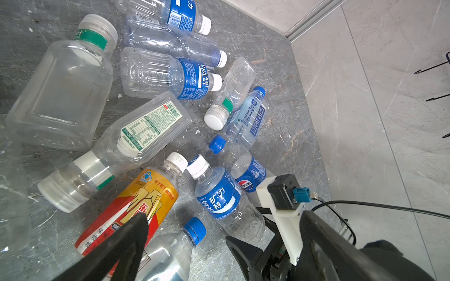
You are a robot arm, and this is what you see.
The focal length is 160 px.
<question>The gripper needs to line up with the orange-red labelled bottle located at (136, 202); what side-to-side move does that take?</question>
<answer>95 millimetres left</answer>
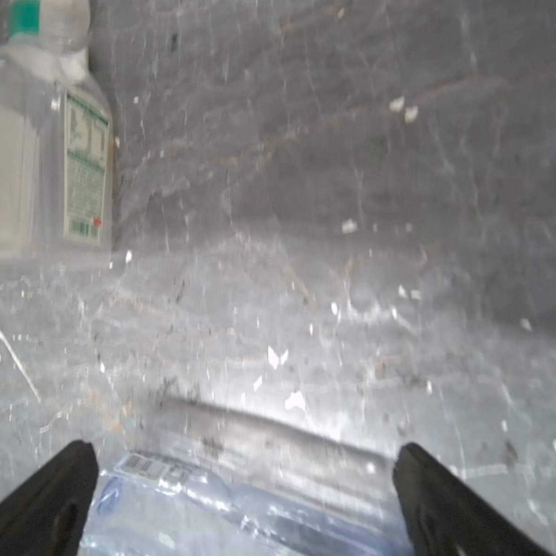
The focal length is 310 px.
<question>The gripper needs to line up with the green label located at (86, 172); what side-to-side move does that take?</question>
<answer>86 millimetres left</answer>
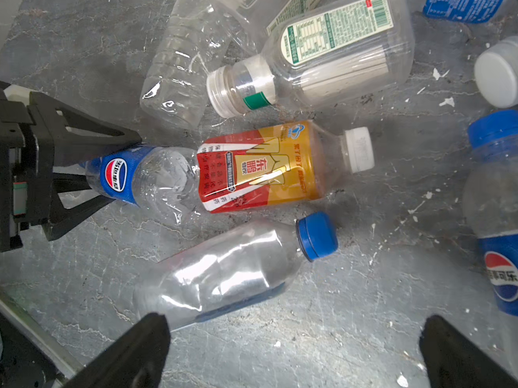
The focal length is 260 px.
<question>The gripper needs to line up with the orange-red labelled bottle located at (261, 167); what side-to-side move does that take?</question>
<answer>22 millimetres left</answer>
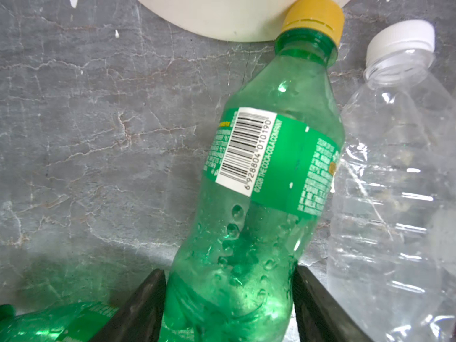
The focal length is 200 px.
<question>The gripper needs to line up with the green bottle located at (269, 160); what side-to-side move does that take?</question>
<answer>15 millimetres right</answer>
